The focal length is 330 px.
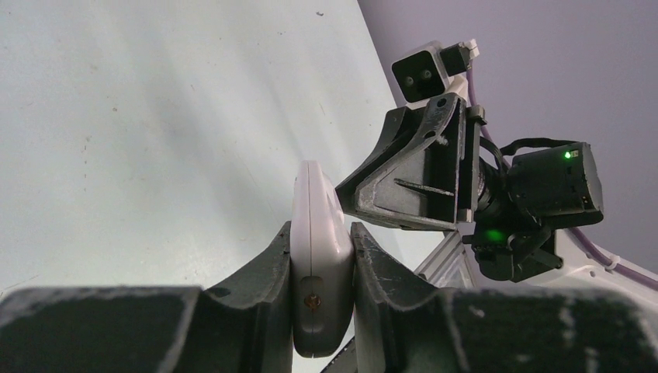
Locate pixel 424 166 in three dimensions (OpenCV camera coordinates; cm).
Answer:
(6.6, -1.4, 23.9)

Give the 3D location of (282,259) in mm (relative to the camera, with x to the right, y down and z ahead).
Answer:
(-15, 21, 98)

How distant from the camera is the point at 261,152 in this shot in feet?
1.700

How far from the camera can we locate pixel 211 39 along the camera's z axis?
494 mm

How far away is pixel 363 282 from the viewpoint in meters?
0.092

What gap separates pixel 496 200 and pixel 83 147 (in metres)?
0.429

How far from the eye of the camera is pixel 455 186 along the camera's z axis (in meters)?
0.233

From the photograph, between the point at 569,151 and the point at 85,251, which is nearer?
the point at 569,151

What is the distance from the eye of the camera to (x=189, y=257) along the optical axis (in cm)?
41.8

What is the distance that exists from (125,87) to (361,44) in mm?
507

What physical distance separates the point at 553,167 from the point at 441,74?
117 mm

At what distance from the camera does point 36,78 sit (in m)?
0.347

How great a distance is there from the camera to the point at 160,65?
1.430 ft

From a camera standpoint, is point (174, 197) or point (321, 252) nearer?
point (321, 252)

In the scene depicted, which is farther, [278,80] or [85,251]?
[278,80]

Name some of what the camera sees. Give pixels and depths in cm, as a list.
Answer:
- remote control (318, 257): 10.2 cm

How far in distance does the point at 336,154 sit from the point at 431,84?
0.355 metres

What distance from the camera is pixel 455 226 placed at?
0.230 metres
